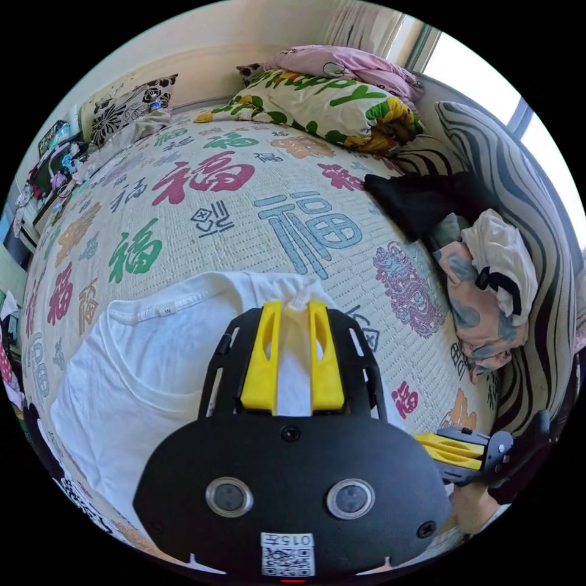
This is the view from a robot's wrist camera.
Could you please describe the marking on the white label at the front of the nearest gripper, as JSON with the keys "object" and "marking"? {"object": "white label on the gripper", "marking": "a black square QR-style code with a short line of printed characters above it"}
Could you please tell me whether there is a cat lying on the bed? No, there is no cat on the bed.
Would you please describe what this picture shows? A fisheye view shows a black and yellow gripper over a white garment on a bed with a colourful patterned cover, with pillows and a pile of clothes nearby and a second similar gripper at the lower right.
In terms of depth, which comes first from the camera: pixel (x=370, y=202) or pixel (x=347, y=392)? pixel (x=347, y=392)
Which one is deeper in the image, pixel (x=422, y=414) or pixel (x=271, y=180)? pixel (x=271, y=180)
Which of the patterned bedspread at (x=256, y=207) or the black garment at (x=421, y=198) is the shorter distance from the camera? patterned bedspread
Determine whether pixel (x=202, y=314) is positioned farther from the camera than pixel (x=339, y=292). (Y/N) N
